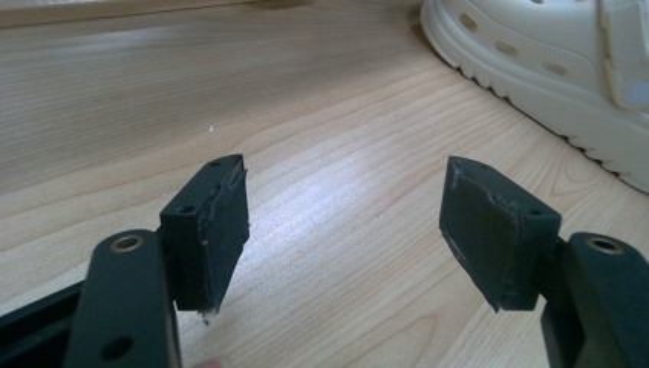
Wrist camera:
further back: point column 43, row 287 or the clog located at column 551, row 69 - the clog located at column 551, row 69
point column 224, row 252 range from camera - 8.6 centimetres
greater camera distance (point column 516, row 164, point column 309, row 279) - point column 516, row 164
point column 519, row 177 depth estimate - 23.0 centimetres
